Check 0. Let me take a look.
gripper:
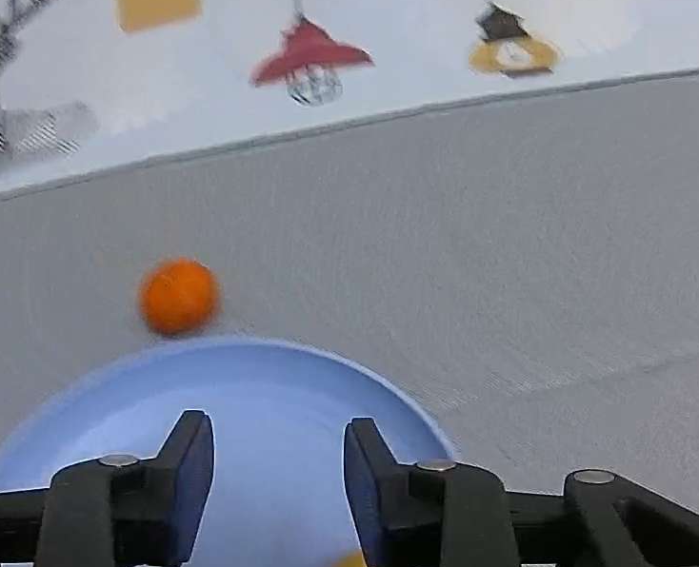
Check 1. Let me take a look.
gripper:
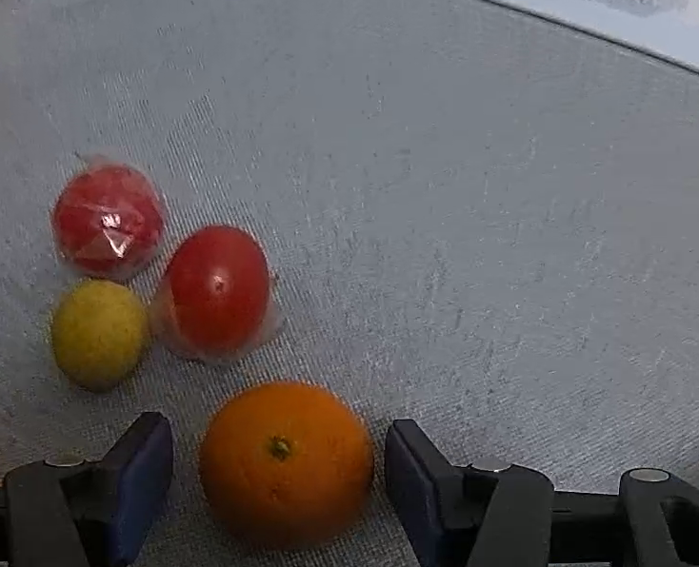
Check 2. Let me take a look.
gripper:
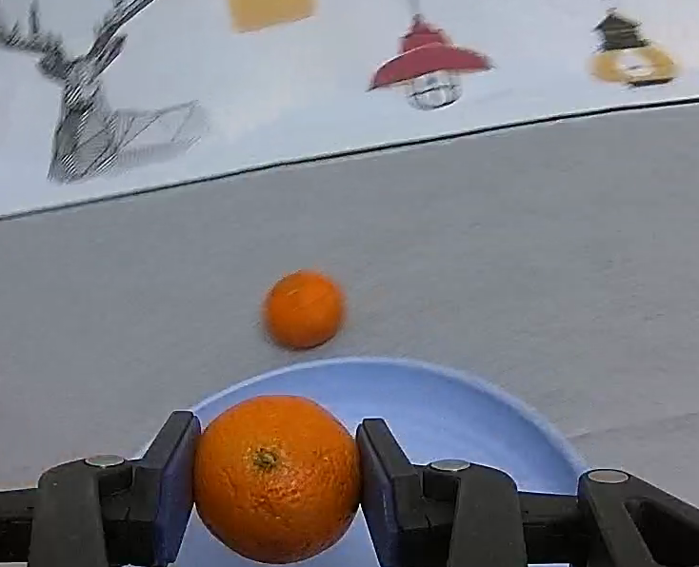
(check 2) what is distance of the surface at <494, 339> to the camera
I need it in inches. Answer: 12.5 in
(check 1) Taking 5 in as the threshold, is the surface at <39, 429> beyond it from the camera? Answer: yes
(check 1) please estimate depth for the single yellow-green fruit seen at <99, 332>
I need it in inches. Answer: 6.5 in
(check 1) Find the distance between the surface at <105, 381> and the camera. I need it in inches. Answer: 6.7 in
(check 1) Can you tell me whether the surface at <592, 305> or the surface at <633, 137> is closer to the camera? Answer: the surface at <592, 305>
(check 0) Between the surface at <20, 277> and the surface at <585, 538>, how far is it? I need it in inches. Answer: 14.5 in
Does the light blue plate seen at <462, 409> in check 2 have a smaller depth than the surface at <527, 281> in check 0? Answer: yes
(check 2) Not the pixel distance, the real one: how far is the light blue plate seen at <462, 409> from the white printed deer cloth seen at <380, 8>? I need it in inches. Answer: 12.1 in
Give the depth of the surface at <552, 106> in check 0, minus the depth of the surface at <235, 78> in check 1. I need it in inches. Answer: 6.7 in
